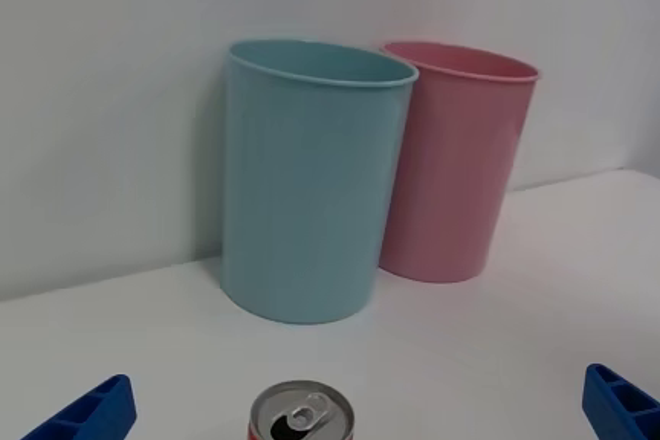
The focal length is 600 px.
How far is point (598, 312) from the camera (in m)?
0.620
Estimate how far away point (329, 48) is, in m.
0.574
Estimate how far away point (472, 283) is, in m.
0.645
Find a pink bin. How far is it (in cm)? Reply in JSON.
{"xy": [465, 126], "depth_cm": 55.7}
